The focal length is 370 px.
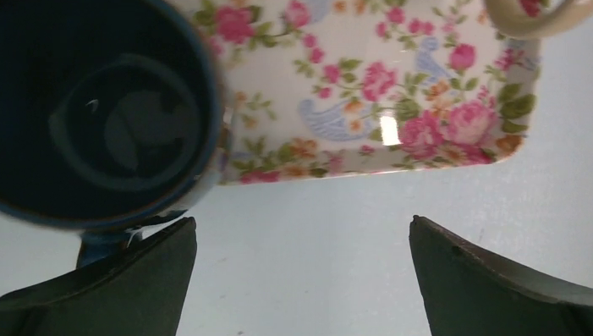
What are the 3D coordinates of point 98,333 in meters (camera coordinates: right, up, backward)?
(-0.043, -0.036, -0.079)

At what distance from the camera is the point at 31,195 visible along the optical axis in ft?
0.366

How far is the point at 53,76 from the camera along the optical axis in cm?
12.4

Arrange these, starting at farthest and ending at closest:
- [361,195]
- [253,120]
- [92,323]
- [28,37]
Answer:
[361,195] > [253,120] > [28,37] > [92,323]

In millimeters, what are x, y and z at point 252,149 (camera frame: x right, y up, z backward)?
(-22, 9, -185)

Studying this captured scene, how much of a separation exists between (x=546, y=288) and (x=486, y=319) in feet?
0.054

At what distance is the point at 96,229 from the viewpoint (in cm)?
10.9

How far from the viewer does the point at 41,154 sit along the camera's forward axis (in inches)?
4.90

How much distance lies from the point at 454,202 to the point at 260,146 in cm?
12.3

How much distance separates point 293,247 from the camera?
0.672 ft

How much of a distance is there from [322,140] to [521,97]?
0.368 ft

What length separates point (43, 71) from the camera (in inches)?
4.72

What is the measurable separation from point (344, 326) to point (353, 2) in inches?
7.31

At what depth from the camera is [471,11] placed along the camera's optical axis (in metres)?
0.188

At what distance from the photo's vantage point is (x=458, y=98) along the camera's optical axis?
0.653ft

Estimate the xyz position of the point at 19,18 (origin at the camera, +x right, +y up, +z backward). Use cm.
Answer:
(-7.6, 4.1, -10.2)

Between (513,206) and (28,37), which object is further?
(513,206)

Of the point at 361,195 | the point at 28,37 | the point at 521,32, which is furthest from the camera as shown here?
the point at 361,195

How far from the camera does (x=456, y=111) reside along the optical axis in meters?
0.201

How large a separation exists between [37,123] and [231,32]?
0.086 m

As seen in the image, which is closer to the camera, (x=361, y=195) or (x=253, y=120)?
(x=253, y=120)

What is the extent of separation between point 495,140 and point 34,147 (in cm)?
21.7

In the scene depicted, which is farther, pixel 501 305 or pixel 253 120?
pixel 253 120
